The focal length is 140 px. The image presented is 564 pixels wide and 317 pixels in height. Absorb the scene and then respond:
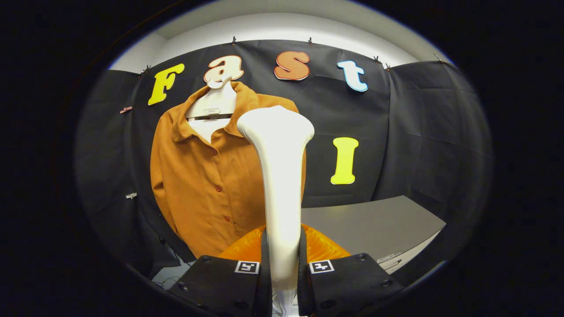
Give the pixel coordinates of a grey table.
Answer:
(374, 225)

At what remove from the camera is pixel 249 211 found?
12.53 inches

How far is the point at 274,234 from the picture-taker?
0.355 ft

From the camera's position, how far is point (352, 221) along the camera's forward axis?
0.364 meters

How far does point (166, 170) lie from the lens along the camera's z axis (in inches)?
10.90

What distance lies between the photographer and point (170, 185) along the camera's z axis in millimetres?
283

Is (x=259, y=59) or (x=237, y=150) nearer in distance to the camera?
(x=237, y=150)

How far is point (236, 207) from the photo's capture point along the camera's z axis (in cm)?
31.4

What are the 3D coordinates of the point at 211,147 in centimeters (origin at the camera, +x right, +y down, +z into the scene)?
(-16.0, -4.2, 27.9)

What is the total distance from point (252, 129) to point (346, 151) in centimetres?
75.3

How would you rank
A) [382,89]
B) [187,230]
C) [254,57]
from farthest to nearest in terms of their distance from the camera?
1. [382,89]
2. [254,57]
3. [187,230]

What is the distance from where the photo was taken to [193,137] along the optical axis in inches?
10.76

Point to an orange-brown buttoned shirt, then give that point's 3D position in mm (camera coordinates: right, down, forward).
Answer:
[207,176], at (-181, 32, 301)

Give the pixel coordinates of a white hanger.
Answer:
[214, 103]

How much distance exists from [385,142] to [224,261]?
1039 mm

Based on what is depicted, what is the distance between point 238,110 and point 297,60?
0.672m

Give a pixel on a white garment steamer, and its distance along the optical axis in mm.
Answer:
(281,176), 114 mm

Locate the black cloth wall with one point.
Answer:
(419, 131)

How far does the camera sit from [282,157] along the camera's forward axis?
116mm

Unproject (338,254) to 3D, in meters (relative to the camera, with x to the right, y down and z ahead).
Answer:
(0.037, 0.073, 0.077)
